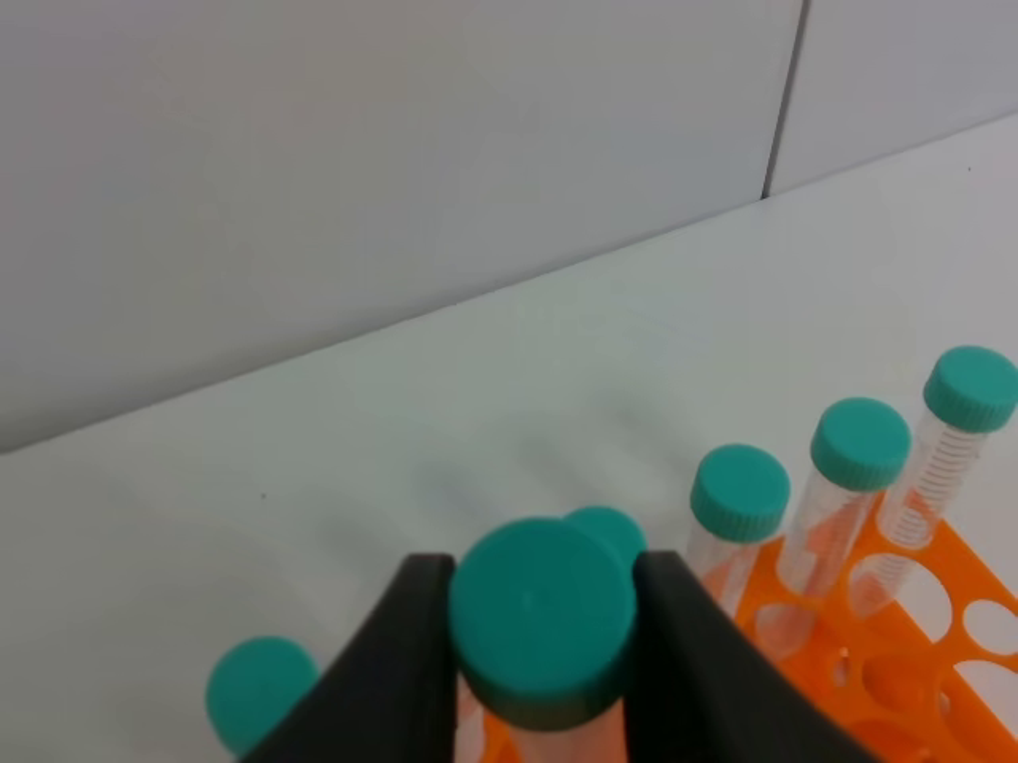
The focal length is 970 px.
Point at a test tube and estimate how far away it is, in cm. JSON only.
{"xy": [541, 625], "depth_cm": 9.9}
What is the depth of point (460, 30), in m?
0.29
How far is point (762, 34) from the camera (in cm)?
35.8
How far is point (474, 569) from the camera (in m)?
0.10
